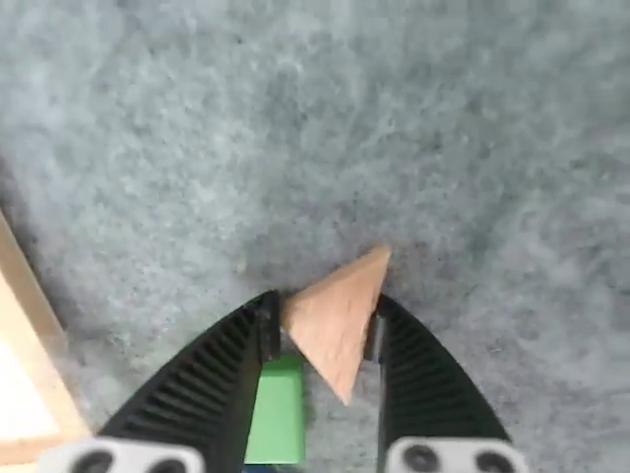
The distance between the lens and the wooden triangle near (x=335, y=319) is 0.110 m.
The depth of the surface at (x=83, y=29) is 0.090 m.
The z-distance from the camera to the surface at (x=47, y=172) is 0.105 m.
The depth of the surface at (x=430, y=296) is 0.116 m.
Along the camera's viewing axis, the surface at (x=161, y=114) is 0.098 m out.
